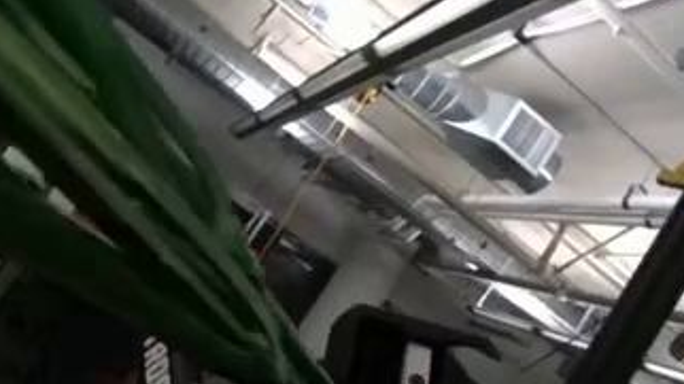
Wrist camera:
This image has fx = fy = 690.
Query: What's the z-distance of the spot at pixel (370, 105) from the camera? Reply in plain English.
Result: The distance between the camera and the spot at pixel (370, 105) comes out to 463 cm.
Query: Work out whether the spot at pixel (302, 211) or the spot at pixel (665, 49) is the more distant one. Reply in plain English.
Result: Checking the spot at pixel (302, 211) against the spot at pixel (665, 49), the farther from the camera turns out to be the spot at pixel (302, 211).
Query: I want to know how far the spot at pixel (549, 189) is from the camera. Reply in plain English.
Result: The z-distance from the camera to the spot at pixel (549, 189) is 462 cm.
